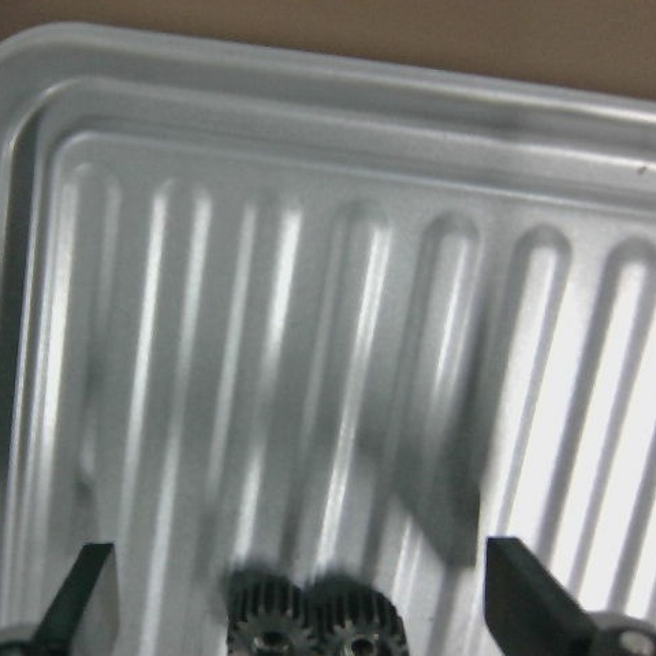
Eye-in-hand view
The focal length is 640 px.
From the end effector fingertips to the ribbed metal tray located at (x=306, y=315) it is 0.062 meters.
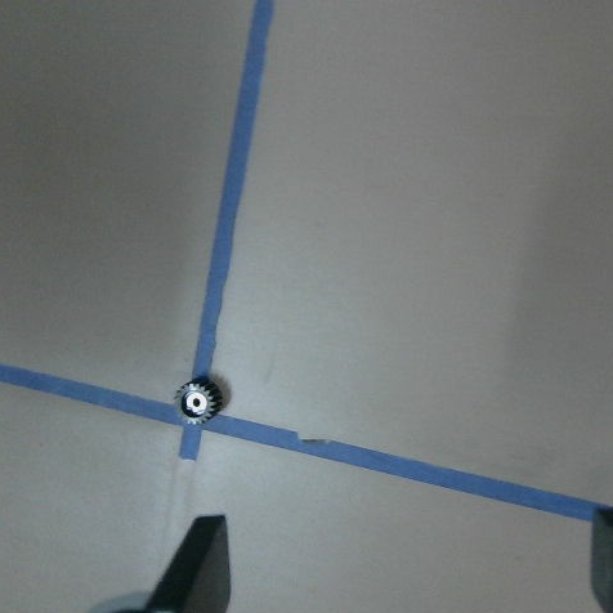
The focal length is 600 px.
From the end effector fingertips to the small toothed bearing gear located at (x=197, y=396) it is 0.170 meters.
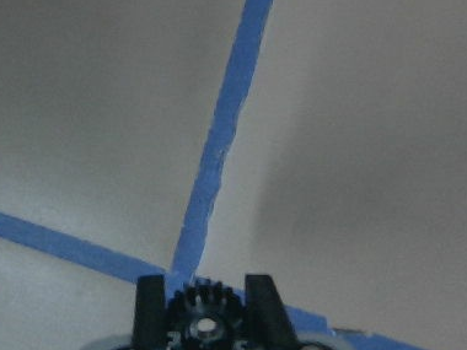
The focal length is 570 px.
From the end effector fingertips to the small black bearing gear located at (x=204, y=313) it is 0.014 meters.
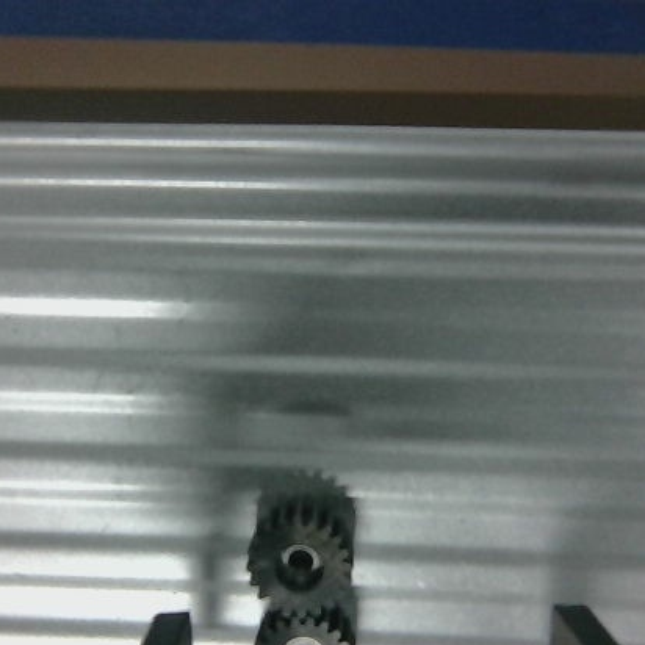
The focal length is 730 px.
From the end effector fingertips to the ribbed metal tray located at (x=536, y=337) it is 0.074 meters.
